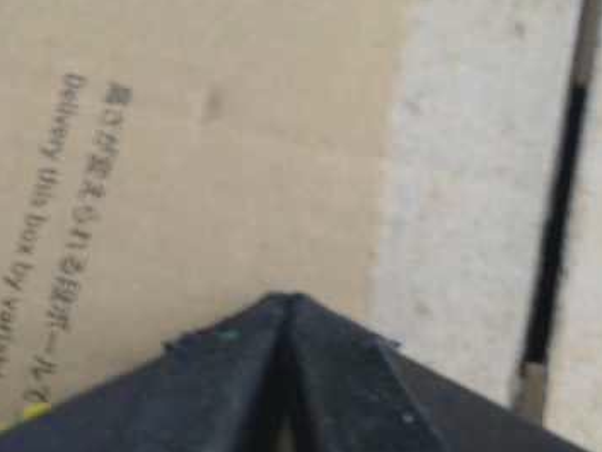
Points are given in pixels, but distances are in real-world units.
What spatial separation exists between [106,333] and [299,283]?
30 millimetres

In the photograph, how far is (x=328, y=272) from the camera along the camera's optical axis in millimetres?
169

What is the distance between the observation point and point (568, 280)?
0.565ft

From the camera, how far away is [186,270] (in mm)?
167

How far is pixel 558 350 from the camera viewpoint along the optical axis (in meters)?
0.169

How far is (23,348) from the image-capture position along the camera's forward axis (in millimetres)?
163

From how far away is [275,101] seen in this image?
175 mm

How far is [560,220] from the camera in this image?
0.589 feet

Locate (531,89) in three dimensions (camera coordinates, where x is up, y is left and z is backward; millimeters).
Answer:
(22, -37, -179)

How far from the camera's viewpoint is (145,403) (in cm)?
9.7

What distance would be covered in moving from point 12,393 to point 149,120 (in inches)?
1.87

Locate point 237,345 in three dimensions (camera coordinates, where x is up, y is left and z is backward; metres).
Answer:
(-0.013, 0.007, -0.122)

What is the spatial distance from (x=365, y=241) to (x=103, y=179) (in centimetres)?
4.2

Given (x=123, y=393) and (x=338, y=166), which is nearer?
(x=123, y=393)

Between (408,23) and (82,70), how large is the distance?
5.3 cm

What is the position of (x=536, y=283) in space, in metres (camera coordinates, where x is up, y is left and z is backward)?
(-0.009, -0.037, -0.173)

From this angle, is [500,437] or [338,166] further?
[338,166]

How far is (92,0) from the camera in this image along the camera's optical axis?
0.176 m

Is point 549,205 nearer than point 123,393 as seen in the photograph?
No

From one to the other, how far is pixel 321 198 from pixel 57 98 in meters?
0.045

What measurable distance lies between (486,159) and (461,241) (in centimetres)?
1.4
